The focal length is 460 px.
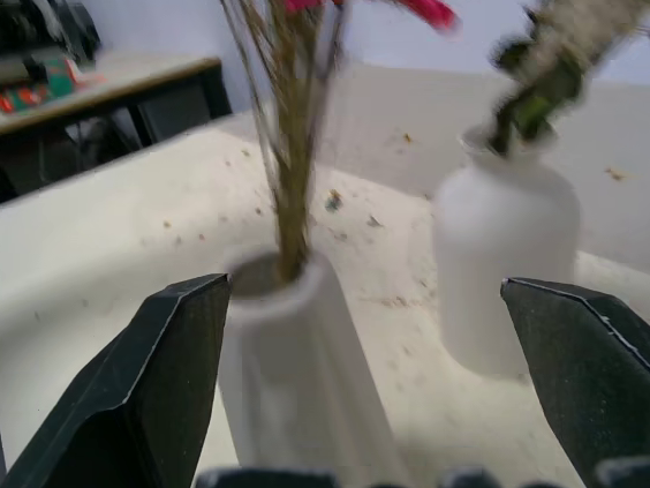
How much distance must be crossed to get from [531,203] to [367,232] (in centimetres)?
21.9

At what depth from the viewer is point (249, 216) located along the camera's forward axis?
0.493 m

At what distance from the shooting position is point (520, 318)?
0.099 meters

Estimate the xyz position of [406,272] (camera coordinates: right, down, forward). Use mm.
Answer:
(65, 23, 364)

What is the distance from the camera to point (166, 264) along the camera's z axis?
1.447ft

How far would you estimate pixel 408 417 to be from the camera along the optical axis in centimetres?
25.8

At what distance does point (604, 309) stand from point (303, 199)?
82 millimetres

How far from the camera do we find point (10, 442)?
29.6 centimetres

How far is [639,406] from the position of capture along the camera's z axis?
63 millimetres

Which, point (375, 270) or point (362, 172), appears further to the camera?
point (362, 172)

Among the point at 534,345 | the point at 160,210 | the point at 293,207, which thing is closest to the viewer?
the point at 534,345

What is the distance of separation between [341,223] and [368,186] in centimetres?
7.4

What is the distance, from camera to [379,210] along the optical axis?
450mm

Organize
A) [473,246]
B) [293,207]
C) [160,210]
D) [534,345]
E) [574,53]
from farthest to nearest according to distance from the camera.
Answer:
[160,210]
[473,246]
[574,53]
[293,207]
[534,345]

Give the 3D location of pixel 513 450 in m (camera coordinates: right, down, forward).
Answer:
(0.096, 0.106, 0.230)

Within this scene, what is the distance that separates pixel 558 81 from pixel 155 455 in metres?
0.181

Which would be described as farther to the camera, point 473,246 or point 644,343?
point 473,246

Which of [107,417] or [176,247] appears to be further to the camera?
[176,247]

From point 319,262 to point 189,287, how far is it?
0.071 meters

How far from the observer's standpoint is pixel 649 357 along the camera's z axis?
0.209ft

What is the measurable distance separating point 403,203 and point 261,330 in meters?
0.339

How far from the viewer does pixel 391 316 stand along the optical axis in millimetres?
327

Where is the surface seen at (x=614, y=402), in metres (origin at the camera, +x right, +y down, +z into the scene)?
(0.044, 0.024, 0.068)
